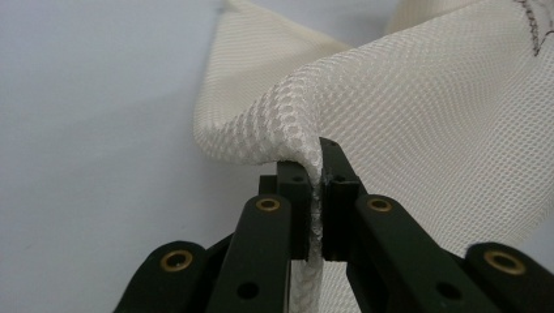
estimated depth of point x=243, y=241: 62 millimetres.
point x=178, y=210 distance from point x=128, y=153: 46 millimetres.
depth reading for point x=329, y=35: 288 millimetres.
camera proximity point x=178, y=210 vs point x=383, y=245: Point x=383, y=245.
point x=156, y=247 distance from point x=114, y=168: 52 millimetres.
